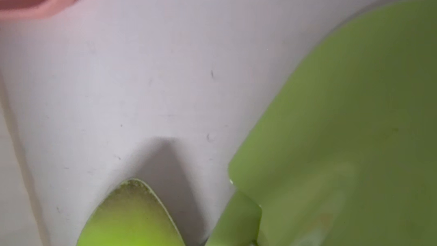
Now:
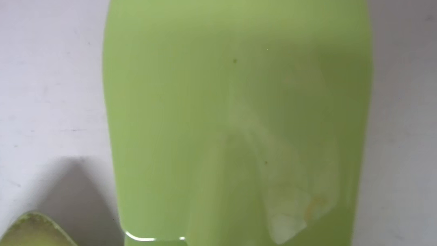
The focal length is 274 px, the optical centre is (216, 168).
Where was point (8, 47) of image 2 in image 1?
[126, 46]
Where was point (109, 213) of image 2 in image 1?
[189, 188]
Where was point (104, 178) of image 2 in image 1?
[189, 157]
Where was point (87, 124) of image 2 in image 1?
[181, 111]
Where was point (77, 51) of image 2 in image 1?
[179, 51]
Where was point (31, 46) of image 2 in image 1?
[144, 45]
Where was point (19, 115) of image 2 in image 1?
[127, 100]
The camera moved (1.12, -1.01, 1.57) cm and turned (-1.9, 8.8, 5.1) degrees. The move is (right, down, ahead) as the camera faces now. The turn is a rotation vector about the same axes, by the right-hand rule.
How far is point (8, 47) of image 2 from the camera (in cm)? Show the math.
Same point in image 1: (126, 46)
Lens distortion: small, but non-square pixels can throw off triangulation
Estimated depth ~ 9.8 cm
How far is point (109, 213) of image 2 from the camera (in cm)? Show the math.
Same point in image 1: (189, 188)
Lens distortion: small
Without the rotation = (189, 188) rotated by (1.9, -8.8, -5.1) degrees = (147, 184)
Parallax in x = 147 - 109 = 38 px
Pixels from centre = 147 - 216 = -69 px
Depth = (focal length * move right - pixels from centre * move ahead) / parallax = (274 * 1.12 - (-69) * 1.57) / 38 = (306.88 - (-108.33)) / 38 = 415.21 / 38 = 10.9 cm
